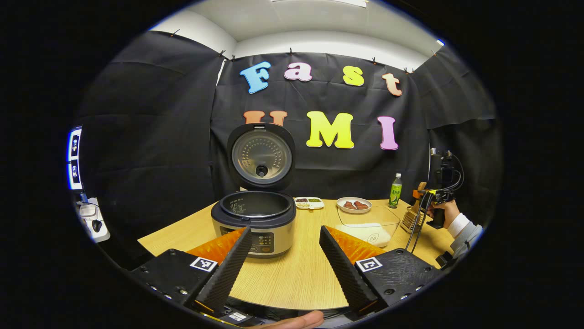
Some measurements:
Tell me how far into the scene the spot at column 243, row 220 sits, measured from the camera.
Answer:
Its depth is about 0.286 metres.
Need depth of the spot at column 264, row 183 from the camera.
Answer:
It's roughly 0.475 metres from the lens.
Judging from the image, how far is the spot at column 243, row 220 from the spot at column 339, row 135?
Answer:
approx 0.869 metres
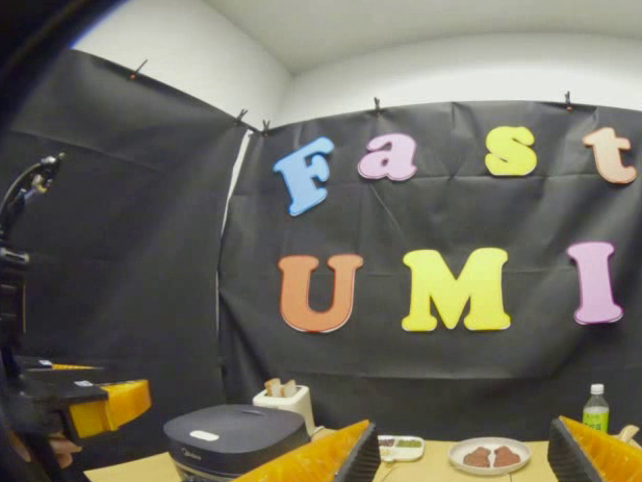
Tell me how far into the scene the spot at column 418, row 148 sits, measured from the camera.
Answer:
Its depth is about 1.241 metres.
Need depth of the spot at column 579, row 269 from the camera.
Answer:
It's roughly 0.822 metres from the lens.
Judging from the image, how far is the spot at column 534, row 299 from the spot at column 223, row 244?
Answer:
approx 1.173 metres
